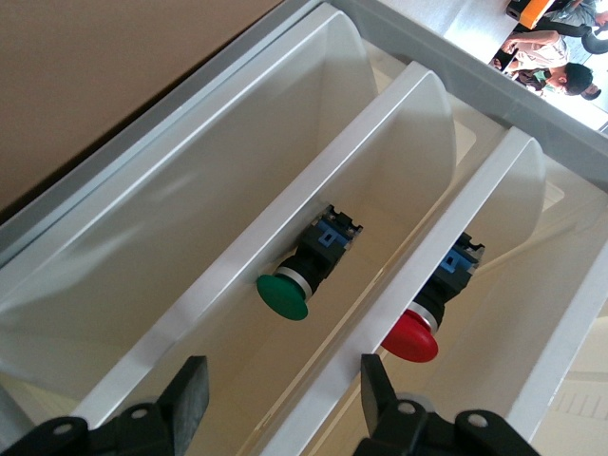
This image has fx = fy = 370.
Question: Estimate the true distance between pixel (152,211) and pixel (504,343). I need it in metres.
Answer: Roughly 0.20 m.

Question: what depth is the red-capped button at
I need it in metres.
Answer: Roughly 0.19 m from the viewpoint.

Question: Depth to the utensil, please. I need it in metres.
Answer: This image doesn't seem to have a utensil in it.

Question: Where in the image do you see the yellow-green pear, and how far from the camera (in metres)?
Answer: I don't see any yellow-green pear in this image.

